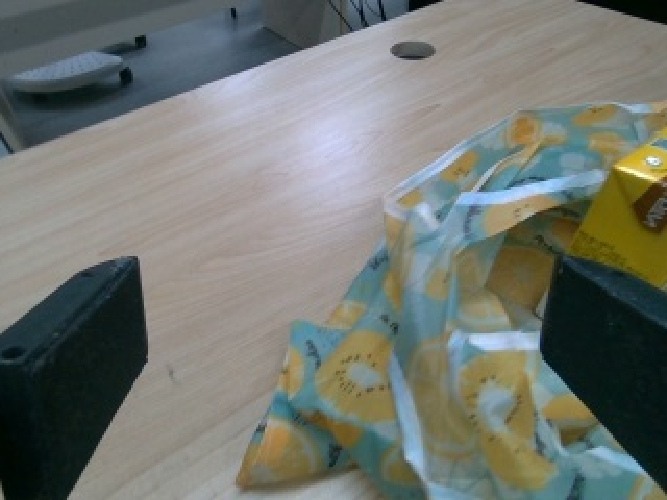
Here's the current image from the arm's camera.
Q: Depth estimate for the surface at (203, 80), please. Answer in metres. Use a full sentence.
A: The depth of the surface at (203, 80) is 1.659 m.
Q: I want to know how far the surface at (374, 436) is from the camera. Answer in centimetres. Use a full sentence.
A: From the lens, the surface at (374, 436) is about 19.0 cm away.
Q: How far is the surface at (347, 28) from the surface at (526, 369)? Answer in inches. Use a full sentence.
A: The distance of the surface at (347, 28) from the surface at (526, 369) is about 63.6 in.
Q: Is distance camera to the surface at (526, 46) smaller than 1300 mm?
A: yes
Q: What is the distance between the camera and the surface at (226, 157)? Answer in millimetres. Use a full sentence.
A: From the viewpoint of this photo, the surface at (226, 157) is 387 mm away.
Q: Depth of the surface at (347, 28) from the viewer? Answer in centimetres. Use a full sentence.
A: The surface at (347, 28) sits 158.2 cm from the camera.
